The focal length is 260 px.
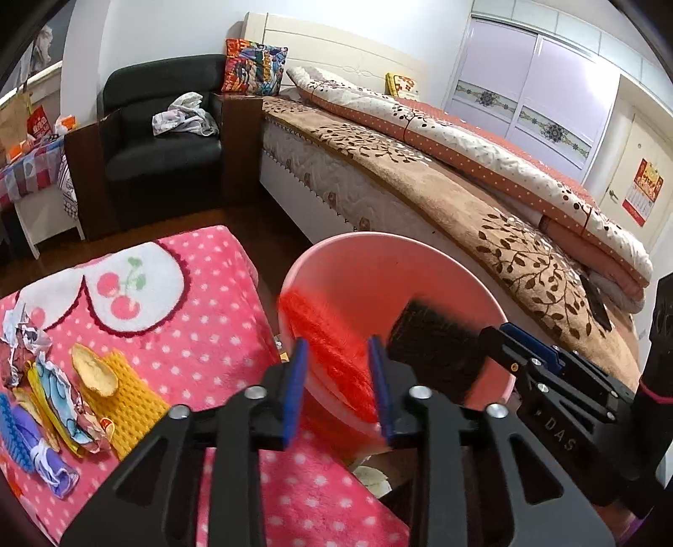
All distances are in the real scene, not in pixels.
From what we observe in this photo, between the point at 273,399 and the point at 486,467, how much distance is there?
7.1 centimetres

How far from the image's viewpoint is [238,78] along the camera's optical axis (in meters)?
1.022

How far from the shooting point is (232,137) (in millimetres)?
927

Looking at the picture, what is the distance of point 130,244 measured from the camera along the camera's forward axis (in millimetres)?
851

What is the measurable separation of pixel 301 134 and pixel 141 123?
0.915 m

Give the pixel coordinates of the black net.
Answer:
(433, 337)

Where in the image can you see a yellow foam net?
(126, 396)

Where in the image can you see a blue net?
[17, 434]

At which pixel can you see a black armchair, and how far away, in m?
(164,138), 0.835 m

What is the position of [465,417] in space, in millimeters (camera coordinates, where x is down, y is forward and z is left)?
(46, 69, -42)

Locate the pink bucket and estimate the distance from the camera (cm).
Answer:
(379,239), 28.2 cm

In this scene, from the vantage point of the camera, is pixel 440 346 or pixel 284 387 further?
pixel 440 346

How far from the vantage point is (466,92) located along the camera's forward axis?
2.065 meters

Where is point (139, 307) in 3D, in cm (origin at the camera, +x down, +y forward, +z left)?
(2.7, 18.2, 18.0)

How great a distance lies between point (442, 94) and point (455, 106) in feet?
0.729

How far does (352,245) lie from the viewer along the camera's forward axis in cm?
27.1

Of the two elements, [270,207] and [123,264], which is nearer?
[123,264]

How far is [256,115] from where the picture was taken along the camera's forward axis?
0.919m

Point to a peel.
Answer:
(95, 370)

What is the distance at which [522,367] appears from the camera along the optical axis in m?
0.109

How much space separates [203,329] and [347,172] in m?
0.595

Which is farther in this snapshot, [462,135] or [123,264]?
[462,135]

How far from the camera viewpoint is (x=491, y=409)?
65 mm
